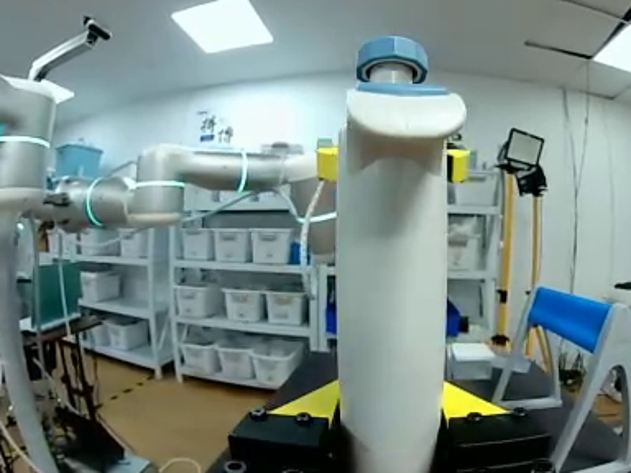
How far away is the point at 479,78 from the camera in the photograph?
2528mm

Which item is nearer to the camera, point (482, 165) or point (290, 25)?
point (290, 25)

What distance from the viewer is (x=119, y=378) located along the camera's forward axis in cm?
239.7

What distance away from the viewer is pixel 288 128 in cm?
290.7

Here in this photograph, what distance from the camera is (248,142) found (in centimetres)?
299.3

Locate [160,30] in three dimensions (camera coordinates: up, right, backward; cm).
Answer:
(156.4, -128.7, -214.5)

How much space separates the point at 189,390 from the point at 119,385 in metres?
0.632

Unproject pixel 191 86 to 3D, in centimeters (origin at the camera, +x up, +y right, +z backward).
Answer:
(150.9, -132.6, -315.7)

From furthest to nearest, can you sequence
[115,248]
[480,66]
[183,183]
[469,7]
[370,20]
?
[115,248]
[480,66]
[370,20]
[469,7]
[183,183]

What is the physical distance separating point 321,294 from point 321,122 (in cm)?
146.8

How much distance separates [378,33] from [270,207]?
148.0cm

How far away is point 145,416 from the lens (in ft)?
6.110

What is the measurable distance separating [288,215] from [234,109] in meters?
1.205

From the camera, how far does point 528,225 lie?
2344 mm

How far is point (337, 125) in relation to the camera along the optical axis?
110.30 inches

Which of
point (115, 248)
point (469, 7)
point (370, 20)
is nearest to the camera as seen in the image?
point (469, 7)

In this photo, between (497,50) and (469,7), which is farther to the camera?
(497,50)

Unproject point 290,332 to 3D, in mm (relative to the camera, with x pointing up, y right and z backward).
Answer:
(-646, -188, -2305)

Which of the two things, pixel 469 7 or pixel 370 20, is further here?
pixel 370 20

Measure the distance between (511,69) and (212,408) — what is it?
3.456 meters

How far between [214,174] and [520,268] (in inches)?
94.73

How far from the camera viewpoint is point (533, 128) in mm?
2401

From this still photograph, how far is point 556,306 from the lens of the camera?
0.463 metres
